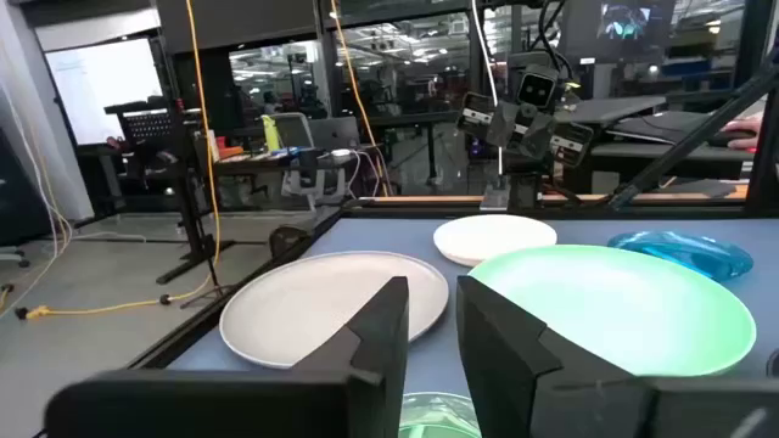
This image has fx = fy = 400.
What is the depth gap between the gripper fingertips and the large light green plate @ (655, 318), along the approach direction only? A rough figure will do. Around 23 centimetres to go.
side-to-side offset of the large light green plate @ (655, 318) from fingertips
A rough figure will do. Estimate: 25 centimetres right.
